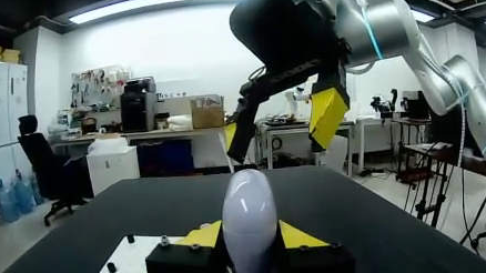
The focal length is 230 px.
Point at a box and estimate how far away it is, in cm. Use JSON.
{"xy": [206, 108], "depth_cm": 241.4}
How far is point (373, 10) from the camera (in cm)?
30.0
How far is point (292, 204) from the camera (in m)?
0.467
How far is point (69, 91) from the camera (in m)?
2.850
